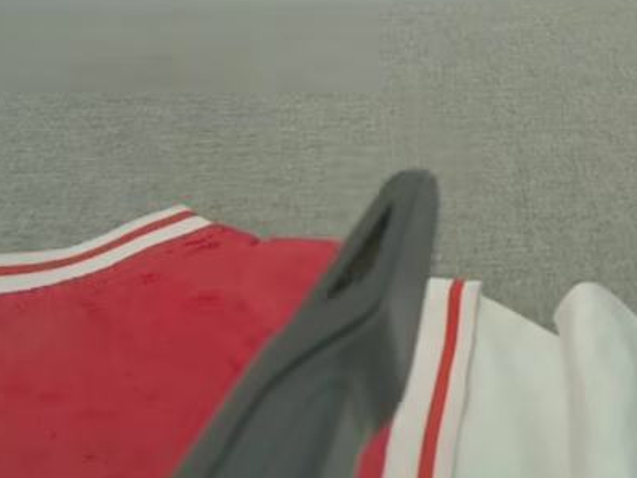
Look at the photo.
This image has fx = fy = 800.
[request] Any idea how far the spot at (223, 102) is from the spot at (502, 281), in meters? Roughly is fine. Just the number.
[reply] 0.15
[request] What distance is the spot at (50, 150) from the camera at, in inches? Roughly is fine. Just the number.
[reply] 13
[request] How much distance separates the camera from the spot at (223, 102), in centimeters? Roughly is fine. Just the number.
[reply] 34
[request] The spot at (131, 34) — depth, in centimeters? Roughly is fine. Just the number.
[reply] 39
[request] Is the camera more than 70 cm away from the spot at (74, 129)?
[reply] No
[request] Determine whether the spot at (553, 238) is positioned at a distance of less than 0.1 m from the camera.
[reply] No
